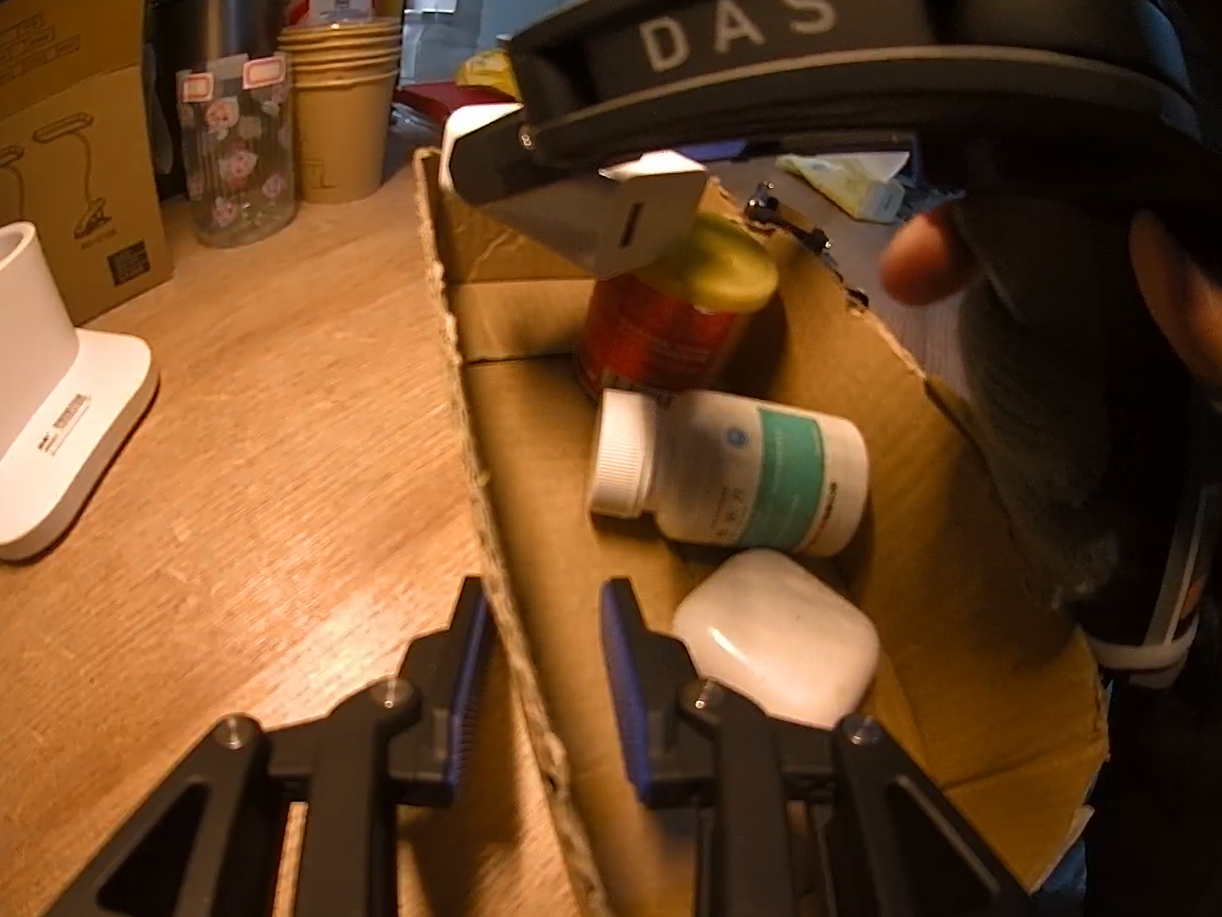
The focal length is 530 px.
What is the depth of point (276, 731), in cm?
7.1
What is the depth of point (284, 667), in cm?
11.4
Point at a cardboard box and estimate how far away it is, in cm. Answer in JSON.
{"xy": [513, 319], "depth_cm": 21.1}
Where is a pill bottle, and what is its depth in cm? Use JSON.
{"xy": [722, 469], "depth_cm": 12.4}
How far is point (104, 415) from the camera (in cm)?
13.6
